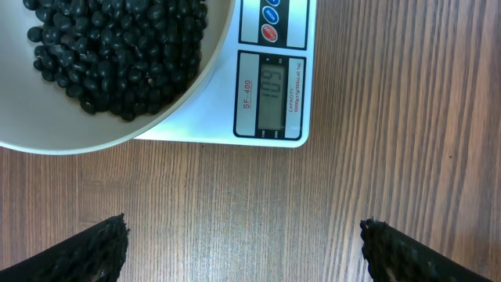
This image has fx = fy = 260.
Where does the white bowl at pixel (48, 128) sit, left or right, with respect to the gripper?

left

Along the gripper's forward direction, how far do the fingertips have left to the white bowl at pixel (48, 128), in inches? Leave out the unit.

2.4

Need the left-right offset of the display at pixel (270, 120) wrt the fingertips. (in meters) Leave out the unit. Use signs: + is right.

+0.016

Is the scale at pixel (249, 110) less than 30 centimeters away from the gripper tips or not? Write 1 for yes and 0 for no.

1

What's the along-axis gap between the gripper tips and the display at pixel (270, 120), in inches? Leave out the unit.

4.7

